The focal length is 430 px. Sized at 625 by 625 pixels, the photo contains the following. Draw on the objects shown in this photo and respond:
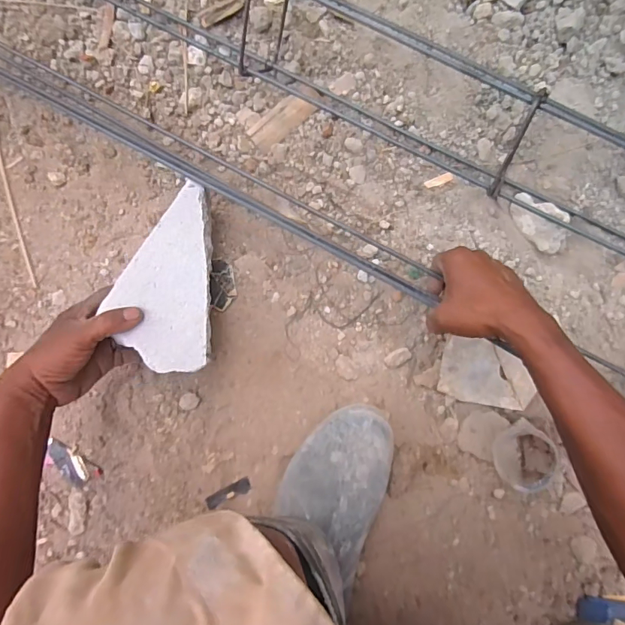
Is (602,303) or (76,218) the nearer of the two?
(602,303)

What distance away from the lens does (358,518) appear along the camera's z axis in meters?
0.49

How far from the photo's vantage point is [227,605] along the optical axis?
0.15 m

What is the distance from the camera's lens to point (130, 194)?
586 mm

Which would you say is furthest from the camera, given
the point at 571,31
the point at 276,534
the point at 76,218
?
the point at 76,218

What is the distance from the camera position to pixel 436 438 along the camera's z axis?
538mm

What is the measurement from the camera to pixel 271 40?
21.62 inches

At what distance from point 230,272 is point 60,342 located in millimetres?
199

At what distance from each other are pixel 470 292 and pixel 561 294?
211mm

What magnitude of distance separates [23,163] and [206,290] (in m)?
0.34

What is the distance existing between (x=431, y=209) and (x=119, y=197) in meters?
0.41

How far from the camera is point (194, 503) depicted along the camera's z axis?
1.891 feet

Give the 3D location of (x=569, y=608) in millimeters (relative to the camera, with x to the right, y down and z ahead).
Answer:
(306, 348, 511)

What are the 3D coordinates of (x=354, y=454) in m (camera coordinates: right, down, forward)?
(0.050, 0.158, 0.502)

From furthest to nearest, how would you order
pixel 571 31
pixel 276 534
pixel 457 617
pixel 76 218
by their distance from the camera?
pixel 76 218
pixel 457 617
pixel 571 31
pixel 276 534

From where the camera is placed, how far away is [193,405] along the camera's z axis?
0.58 m

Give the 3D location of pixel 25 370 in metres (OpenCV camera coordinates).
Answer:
(-0.263, 0.051, 0.436)

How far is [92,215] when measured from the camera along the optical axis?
1.944 ft

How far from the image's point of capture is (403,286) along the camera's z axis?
1.484 feet

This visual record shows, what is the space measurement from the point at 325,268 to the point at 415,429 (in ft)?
0.76

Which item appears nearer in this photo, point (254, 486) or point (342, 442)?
point (342, 442)

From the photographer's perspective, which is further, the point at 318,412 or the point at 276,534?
the point at 318,412

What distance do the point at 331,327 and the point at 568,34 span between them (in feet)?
1.51
